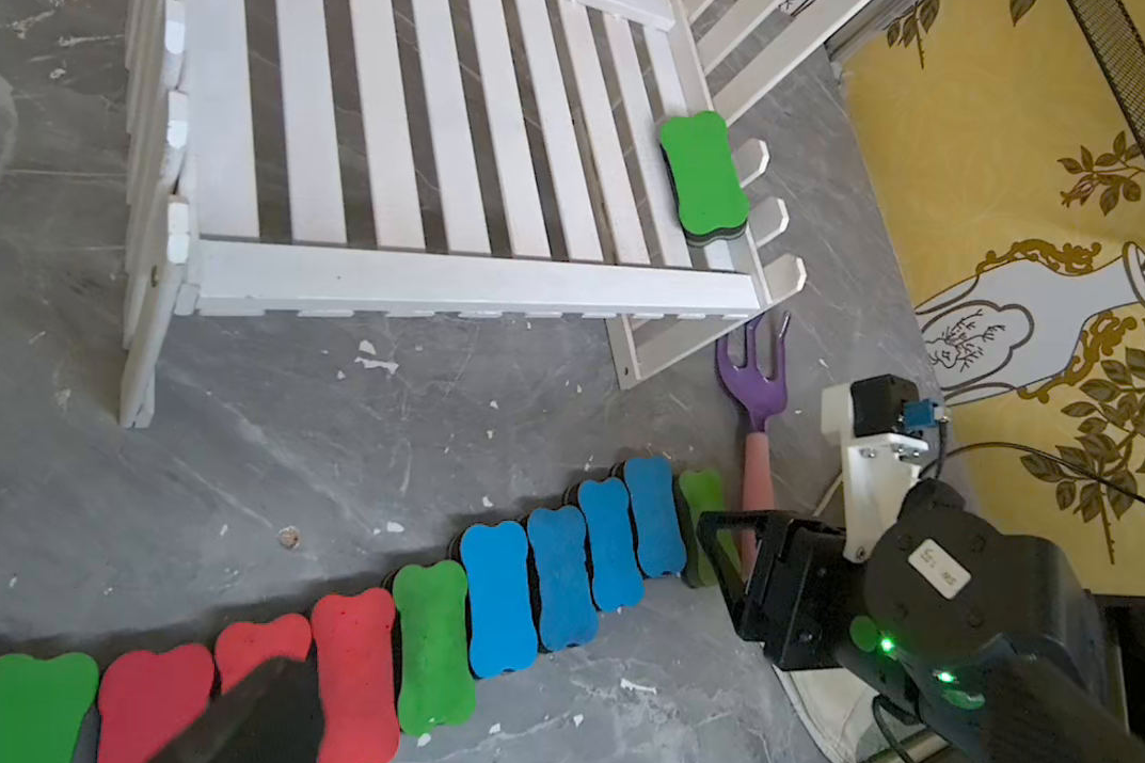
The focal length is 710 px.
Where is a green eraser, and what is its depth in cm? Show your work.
Position in the image: (697, 138)
Endpoints: (690, 115), (721, 236)
Apparent span = √((721 − 690)² + (236 − 115)²) = 125 px
Physical span ≈ 7.2 cm
Distance from the camera = focal length × physical span / apparent span = 710 × 7.2 / 125 = 40.9 cm
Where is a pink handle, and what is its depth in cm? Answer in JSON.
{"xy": [754, 449], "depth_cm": 54.6}
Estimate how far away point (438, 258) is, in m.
0.294
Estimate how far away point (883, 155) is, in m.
0.929
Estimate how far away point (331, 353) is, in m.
0.396
